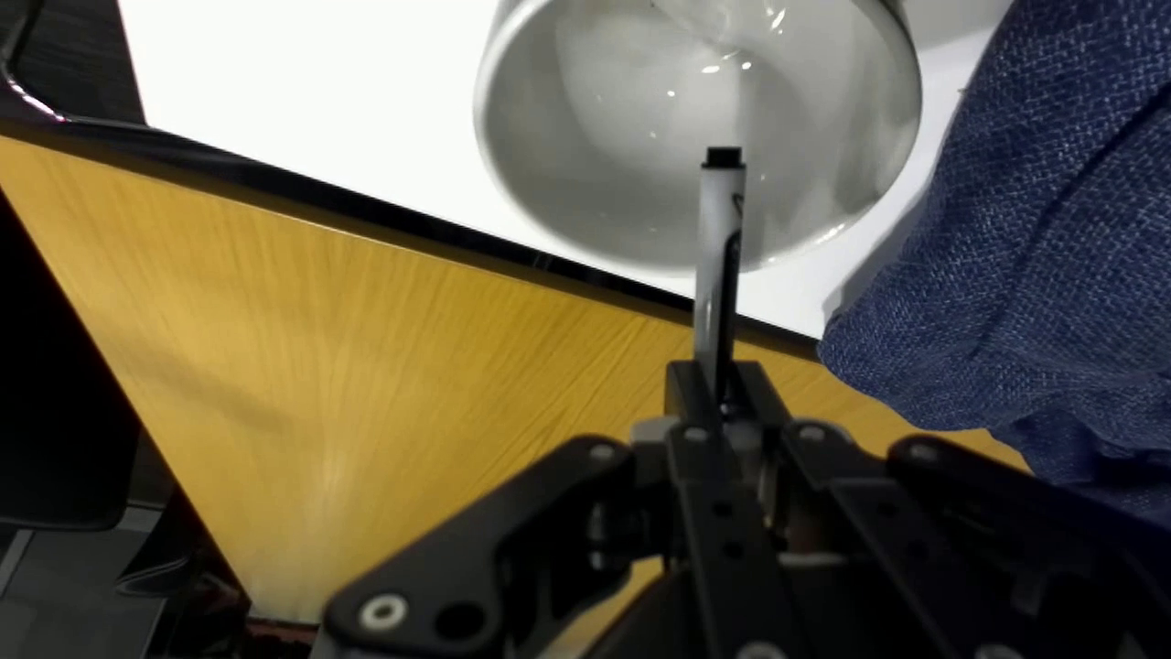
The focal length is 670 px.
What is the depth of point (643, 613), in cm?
8.7
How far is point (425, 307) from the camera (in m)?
0.442
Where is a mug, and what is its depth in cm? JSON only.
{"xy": [624, 83], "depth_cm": 25.1}
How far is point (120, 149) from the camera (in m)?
0.353
